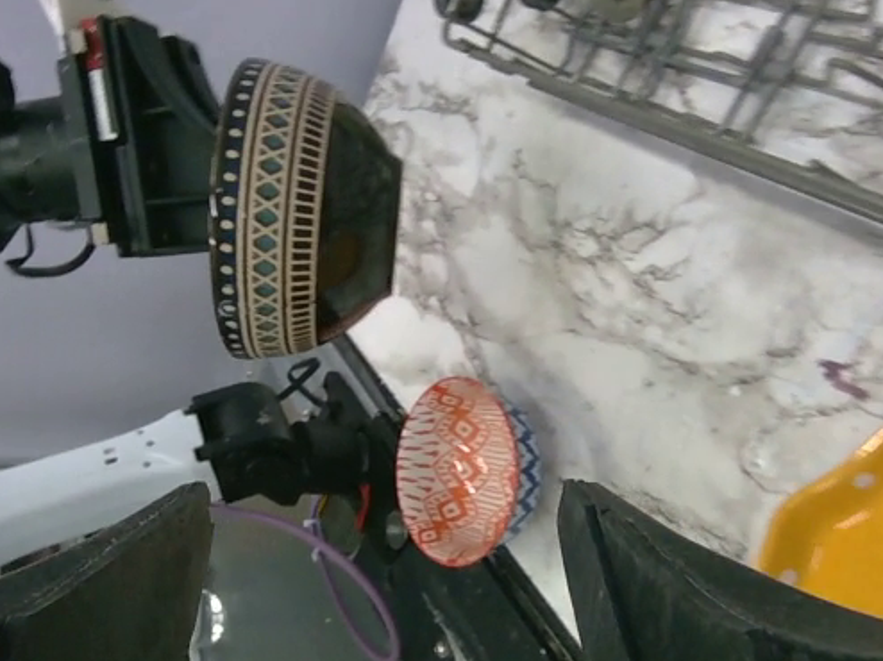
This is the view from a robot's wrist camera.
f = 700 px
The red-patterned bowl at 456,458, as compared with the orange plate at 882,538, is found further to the left in the image.
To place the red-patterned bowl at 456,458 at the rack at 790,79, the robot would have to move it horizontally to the right in the image.
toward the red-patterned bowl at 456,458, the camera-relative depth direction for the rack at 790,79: farther
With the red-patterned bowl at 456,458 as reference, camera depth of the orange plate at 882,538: closer.
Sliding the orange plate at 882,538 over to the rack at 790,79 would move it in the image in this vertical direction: up.
